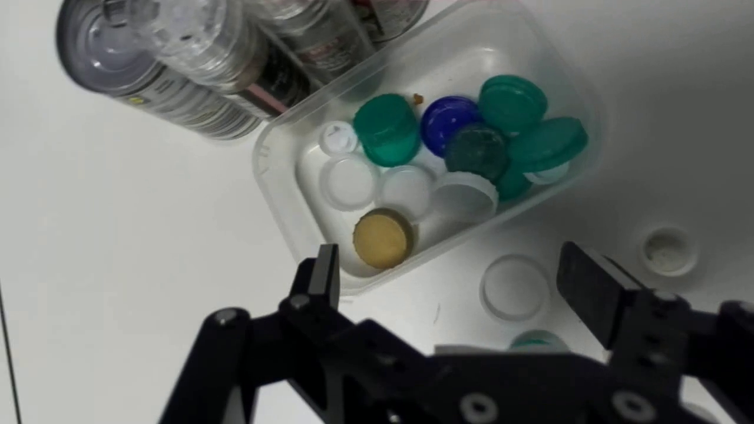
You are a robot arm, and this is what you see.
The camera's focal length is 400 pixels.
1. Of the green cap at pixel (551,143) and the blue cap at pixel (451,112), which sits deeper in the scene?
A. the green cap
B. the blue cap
B.
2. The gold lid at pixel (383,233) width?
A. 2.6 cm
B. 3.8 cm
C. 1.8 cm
B.
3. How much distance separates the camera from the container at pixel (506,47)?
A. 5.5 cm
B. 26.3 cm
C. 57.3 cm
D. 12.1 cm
B.
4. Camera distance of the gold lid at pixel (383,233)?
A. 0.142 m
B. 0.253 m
B.
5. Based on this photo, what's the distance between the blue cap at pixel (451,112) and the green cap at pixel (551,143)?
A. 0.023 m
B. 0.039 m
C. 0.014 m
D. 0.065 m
D.
